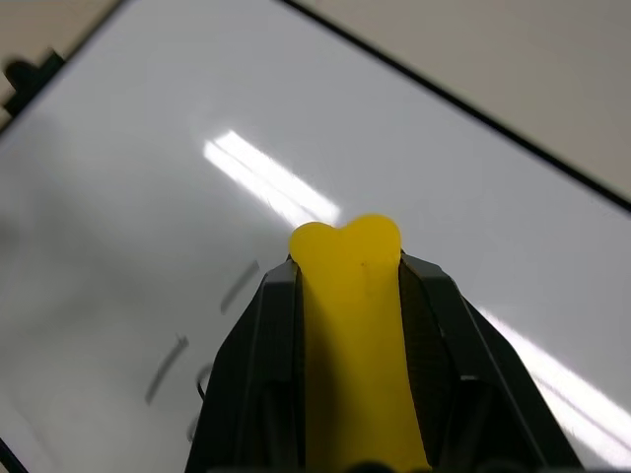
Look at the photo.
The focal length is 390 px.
What distance separates the eraser from the camera? Use a full sentence. (Use "can't see it" if it's out of view.)
The range from the camera to the eraser is 8.8 cm.
Find the distance between the point at (378, 382) and the camera. Use a full sentence.
The photo places the point at (378, 382) at a depth of 8.5 cm.
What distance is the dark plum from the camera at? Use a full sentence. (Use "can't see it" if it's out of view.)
can't see it
From the camera, how far is the point at (309, 399)? Use a full sentence.
The distance between the camera and the point at (309, 399) comes out to 8.9 cm.
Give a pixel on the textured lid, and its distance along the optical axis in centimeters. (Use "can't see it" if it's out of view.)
can't see it
